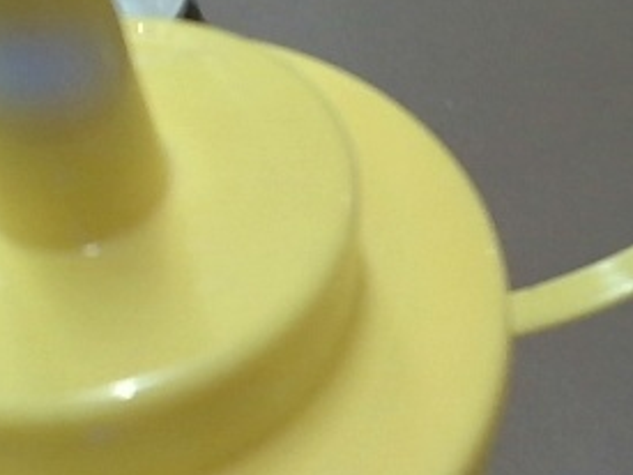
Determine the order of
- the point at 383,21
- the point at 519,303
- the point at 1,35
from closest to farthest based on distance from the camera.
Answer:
1. the point at 1,35
2. the point at 519,303
3. the point at 383,21

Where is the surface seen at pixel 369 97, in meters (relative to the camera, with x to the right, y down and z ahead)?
(0.005, -0.014, 0.093)

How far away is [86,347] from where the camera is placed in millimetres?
61

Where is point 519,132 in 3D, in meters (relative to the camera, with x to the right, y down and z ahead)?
(0.070, -0.036, 0.316)

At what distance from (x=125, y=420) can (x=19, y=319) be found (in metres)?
0.011

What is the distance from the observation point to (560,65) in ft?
1.095

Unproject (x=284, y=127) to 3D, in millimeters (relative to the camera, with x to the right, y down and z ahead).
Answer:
(-3, -9, 75)

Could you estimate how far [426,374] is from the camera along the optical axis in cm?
7.1

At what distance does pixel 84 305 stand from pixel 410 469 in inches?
1.07

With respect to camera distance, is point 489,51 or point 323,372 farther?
point 489,51

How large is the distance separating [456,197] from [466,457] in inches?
1.00

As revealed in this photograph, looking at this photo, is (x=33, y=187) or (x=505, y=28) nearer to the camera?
(x=33, y=187)

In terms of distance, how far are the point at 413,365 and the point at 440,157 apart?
2.4cm

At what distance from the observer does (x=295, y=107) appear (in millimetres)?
77

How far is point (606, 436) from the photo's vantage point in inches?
9.29

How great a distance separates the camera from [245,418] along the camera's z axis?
0.211 ft

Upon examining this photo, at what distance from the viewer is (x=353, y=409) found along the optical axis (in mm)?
69

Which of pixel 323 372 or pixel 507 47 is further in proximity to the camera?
pixel 507 47

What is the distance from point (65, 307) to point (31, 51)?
18 mm

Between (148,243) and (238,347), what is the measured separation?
0.44 inches

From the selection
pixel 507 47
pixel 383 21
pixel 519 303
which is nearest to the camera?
pixel 519 303

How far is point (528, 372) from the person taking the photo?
0.831 ft

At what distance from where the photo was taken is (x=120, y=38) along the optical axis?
6.6 centimetres
